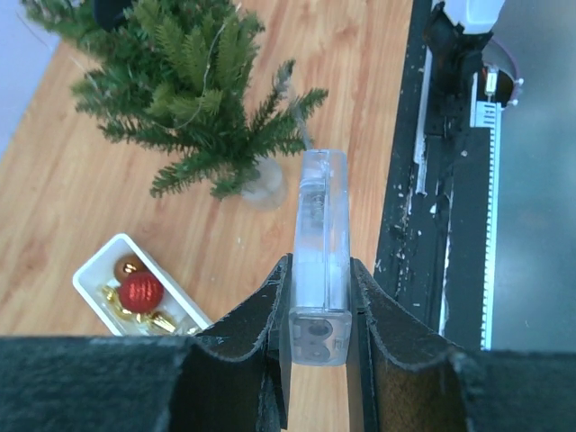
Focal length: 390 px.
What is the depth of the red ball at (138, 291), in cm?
52.0
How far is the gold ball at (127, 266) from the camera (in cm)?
53.8
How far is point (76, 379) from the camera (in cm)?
3.2
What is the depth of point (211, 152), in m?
0.386
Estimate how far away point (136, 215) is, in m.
0.640
